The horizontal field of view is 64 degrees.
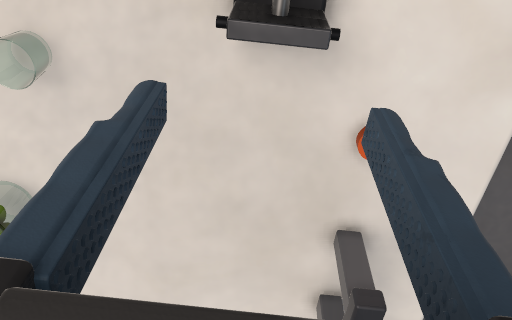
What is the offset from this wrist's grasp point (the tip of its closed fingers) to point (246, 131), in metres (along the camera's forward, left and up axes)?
(0.540, 0.021, 0.030)

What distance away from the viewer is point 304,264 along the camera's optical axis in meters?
0.869

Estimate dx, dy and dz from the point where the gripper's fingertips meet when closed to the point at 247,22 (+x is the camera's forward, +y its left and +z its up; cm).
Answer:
(31.5, 1.4, 14.2)

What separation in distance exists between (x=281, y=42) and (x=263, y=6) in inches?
3.62

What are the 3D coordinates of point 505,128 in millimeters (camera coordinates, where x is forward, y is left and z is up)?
(682, -413, 52)

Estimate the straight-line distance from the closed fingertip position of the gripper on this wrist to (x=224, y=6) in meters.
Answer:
0.482

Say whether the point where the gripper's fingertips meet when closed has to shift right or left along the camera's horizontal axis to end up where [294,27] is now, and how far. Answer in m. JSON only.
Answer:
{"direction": "right", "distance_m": 0.041}

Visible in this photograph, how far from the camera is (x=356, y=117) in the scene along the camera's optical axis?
684 millimetres

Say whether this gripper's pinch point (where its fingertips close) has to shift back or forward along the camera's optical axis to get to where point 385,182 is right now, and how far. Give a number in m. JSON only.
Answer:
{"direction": "back", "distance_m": 0.032}

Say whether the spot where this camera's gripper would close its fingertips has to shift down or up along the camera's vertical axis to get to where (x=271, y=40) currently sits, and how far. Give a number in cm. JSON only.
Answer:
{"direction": "up", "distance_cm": 12.4}

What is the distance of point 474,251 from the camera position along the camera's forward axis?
95 millimetres

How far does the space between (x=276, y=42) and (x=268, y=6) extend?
0.093 metres

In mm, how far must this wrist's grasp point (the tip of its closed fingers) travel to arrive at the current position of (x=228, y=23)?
348

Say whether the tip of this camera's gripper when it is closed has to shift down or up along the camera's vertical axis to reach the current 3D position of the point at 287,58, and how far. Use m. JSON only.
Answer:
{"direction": "up", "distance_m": 0.138}

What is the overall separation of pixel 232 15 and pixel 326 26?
113mm

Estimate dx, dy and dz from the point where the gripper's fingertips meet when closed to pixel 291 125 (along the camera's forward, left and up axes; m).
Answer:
(0.530, -0.056, 0.040)

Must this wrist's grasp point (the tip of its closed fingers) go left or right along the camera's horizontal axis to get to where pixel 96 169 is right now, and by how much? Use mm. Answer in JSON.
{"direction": "left", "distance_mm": 45}

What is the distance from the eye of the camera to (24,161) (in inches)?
30.01

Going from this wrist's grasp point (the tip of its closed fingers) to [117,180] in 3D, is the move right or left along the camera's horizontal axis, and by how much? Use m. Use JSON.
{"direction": "left", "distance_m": 0.041}

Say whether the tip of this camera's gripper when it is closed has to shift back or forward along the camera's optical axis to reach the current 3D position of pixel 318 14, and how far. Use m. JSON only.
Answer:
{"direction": "forward", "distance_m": 0.377}
